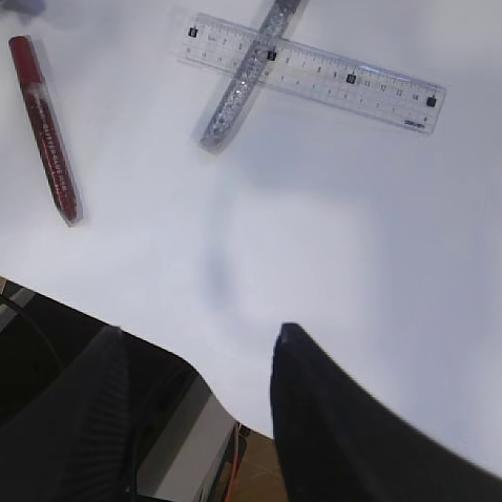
How far is the blue glitter glue stick at pixel (247, 79) from where the picture was taken in metres? Number only.
=> 0.326
gripper has to go right for the blue glitter glue stick at pixel (247, 79)? Answer yes or no.
=> Yes.
Hey, is the hand aimed at the red glue stick at pixel (43, 131) to within about 0.044 meters? Answer yes or no.
=> No.
How far ahead of the fingertips, along the approach axis, is the red glue stick at pixel (43, 131) in metres? Number only.
=> 0.244
